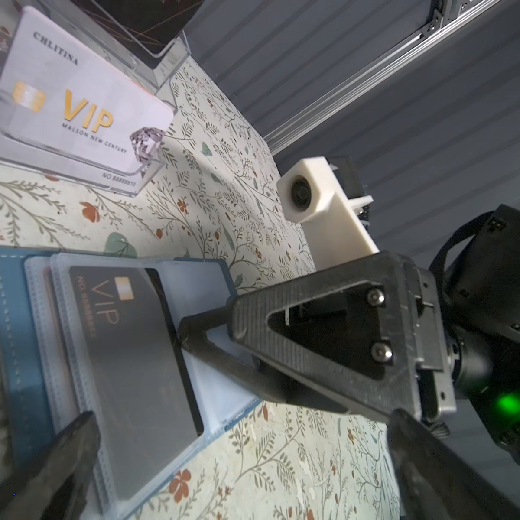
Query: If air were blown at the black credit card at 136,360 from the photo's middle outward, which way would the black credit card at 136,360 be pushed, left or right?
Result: Left.
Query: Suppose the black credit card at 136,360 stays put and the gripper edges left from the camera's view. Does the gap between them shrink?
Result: Yes.
